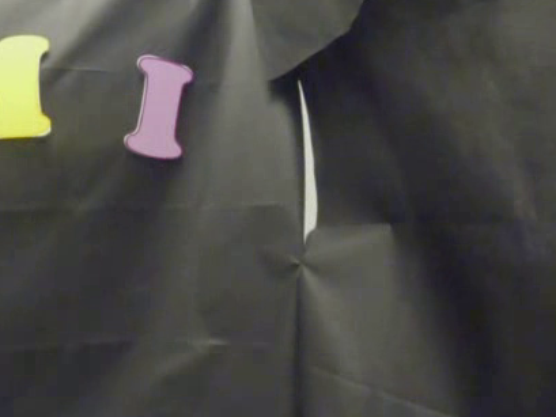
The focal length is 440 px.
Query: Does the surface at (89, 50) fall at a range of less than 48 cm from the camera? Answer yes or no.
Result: no
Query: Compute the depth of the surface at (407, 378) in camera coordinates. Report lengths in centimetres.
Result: 81.8 cm
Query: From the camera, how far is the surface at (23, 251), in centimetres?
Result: 92.6 cm
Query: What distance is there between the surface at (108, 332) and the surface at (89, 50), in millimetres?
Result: 866 mm
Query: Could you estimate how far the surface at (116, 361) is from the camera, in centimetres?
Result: 102.7 cm
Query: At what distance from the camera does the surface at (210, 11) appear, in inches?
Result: 46.3 in
